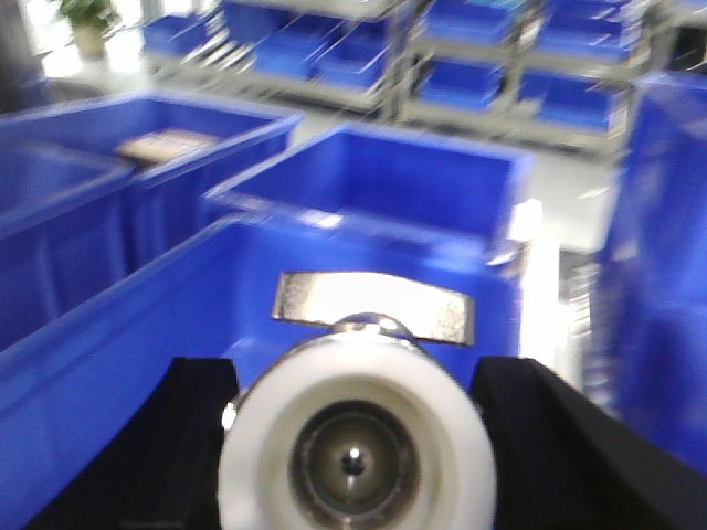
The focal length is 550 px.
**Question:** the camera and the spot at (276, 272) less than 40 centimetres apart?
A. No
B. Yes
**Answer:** A

